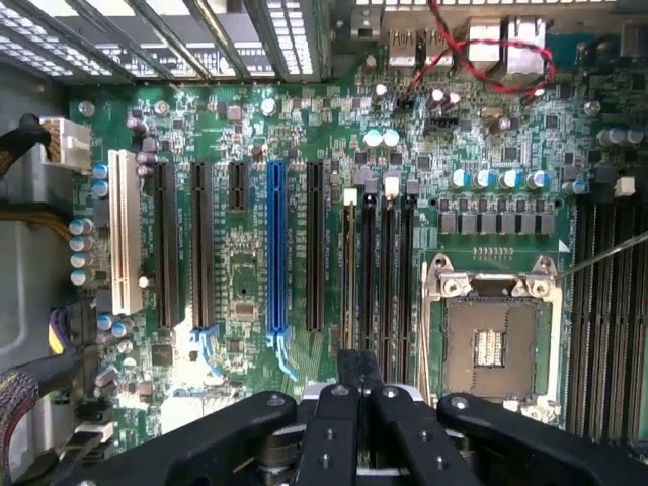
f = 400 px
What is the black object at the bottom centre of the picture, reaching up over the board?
A robot gripper
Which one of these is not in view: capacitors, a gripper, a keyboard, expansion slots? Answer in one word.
Keyboard
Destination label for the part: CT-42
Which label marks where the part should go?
CT-42
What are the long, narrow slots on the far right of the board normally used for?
Holding memory (RAM) modules
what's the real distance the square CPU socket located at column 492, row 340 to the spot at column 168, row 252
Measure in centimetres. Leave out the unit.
18.0
